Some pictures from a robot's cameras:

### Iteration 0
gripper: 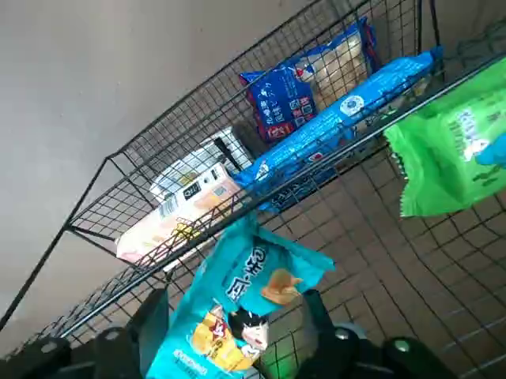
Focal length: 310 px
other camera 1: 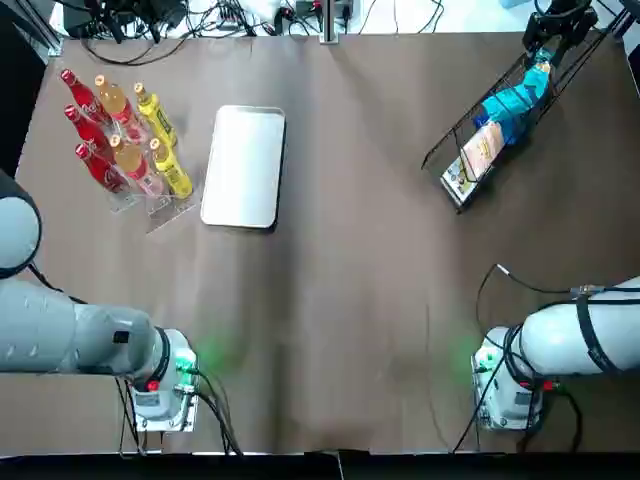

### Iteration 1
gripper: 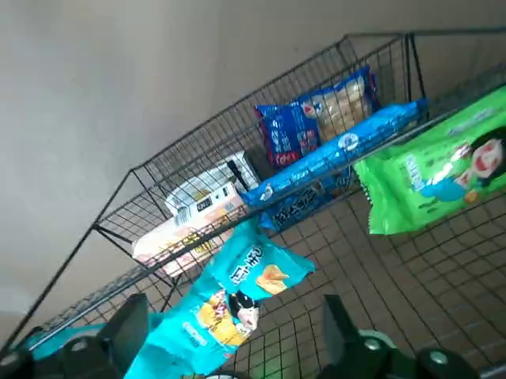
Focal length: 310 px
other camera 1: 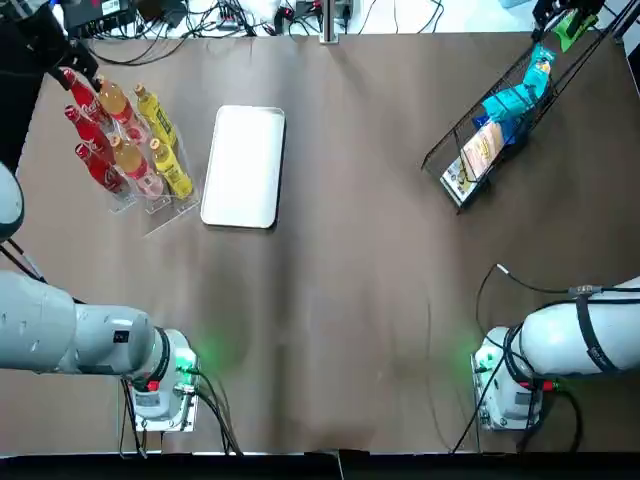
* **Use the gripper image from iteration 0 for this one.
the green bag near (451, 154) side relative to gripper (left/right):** Right.
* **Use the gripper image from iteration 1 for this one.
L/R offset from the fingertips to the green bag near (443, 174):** 4.3in right.
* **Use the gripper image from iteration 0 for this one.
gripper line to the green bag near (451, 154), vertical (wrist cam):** 2.9in up.
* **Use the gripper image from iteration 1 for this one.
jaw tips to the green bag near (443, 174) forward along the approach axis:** 0.5in.
